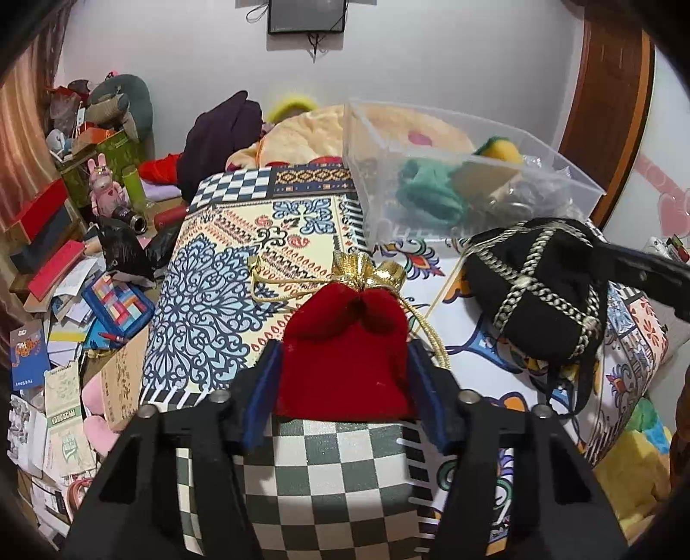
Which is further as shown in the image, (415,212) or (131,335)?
(131,335)

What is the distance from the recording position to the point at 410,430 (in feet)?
0.354

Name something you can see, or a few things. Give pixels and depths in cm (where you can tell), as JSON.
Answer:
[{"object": "patterned bedspread", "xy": [224, 275], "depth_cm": 16.9}, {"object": "beige plush pillow", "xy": [310, 133], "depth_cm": 69.2}, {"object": "clear plastic bin", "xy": [452, 172]}, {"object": "dark garment", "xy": [219, 133], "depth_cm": 64.7}, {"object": "black pouch", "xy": [539, 298], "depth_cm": 11.9}, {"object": "red velvet pouch", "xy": [345, 343], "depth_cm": 12.2}]

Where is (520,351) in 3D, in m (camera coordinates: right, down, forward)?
(0.109, 0.046, 0.135)

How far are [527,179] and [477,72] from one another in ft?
5.886

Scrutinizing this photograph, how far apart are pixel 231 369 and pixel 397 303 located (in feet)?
0.303

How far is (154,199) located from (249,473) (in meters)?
0.993

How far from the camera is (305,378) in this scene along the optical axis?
0.115 metres

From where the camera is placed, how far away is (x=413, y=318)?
0.151 meters

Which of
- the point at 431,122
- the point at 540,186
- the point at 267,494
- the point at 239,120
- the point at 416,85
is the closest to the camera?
the point at 267,494

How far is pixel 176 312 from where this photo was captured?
0.146 meters

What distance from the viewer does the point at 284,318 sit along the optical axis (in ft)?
0.489

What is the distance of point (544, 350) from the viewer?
110mm

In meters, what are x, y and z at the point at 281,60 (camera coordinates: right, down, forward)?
(-0.354, -1.193, 1.059)

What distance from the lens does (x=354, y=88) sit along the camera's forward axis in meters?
1.253

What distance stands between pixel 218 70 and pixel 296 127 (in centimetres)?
94.1

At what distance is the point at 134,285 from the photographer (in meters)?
0.455

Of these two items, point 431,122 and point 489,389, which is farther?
point 431,122
